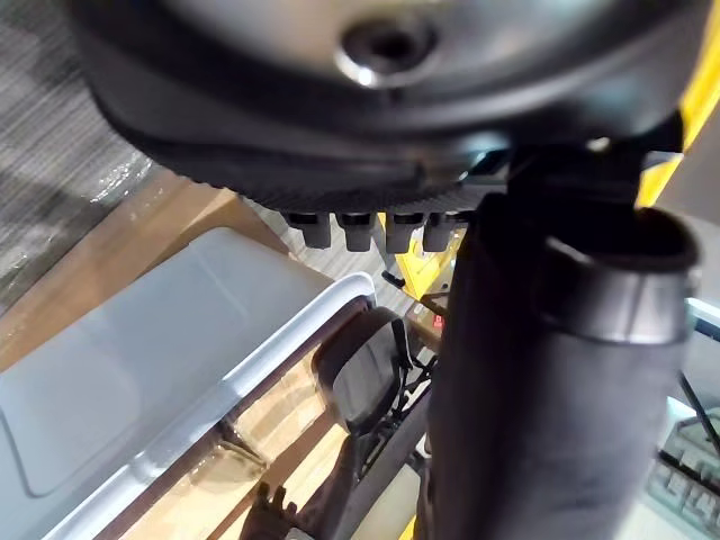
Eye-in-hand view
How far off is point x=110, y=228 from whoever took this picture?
60.7 centimeters

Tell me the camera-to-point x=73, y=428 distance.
38.3 centimeters

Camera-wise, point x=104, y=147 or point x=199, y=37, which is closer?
Point x=199, y=37

